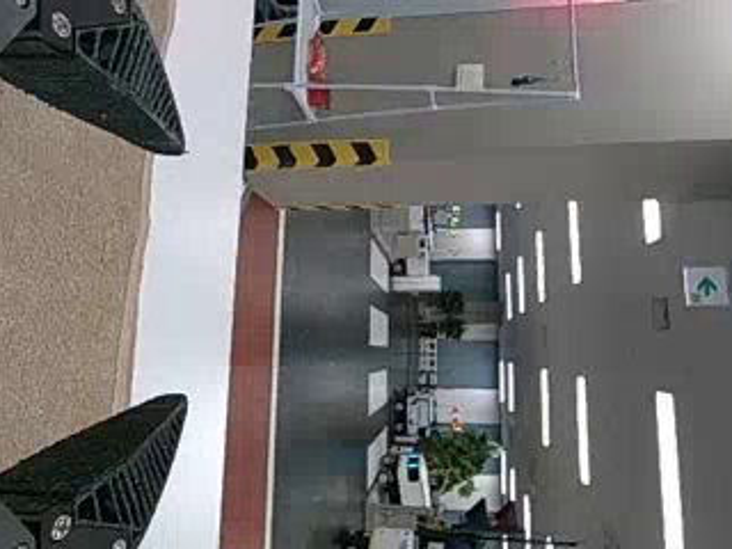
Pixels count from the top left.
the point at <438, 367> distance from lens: 1171 centimetres.
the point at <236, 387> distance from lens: 270 centimetres.
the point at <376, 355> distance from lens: 716 centimetres.
